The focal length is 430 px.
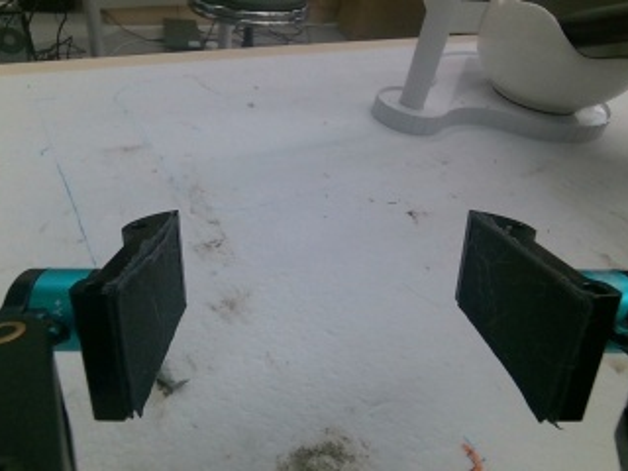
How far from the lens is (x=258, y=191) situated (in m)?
0.248

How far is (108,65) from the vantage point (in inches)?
13.47

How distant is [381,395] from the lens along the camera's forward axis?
6.49 inches

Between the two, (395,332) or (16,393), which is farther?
(395,332)

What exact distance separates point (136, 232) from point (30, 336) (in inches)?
1.26

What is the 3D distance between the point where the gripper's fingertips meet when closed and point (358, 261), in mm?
106

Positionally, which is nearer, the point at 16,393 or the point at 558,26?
the point at 16,393

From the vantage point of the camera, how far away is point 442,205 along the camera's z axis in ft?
0.885

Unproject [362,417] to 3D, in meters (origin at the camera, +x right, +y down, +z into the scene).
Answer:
(0.017, 0.066, 0.157)

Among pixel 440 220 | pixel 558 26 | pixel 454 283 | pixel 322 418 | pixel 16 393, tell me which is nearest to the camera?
pixel 16 393

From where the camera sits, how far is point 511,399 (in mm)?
174

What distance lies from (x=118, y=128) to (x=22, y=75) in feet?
0.363

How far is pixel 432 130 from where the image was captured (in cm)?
34.1

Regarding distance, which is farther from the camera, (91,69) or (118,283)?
(91,69)

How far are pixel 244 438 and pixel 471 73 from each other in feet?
1.347

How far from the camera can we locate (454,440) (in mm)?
157

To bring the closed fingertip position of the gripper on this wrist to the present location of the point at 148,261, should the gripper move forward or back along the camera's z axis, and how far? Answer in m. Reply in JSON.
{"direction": "back", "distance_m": 0.031}

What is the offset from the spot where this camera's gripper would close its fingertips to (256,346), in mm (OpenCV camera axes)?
(-25, 37, 56)

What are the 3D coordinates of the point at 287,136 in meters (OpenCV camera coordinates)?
(-0.019, -0.070, 0.302)

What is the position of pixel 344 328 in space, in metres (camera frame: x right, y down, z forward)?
(0.013, 0.040, 0.185)

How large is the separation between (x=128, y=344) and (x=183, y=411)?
84mm

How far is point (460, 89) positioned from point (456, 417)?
1.026 feet

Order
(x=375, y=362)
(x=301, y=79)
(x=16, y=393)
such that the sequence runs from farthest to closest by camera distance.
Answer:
(x=301, y=79), (x=375, y=362), (x=16, y=393)

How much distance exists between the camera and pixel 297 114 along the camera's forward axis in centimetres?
32.9

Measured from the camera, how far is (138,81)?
329mm

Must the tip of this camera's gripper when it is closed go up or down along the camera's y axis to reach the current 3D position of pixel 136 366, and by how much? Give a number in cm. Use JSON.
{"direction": "down", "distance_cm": 1.7}

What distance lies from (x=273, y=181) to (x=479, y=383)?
15.4cm
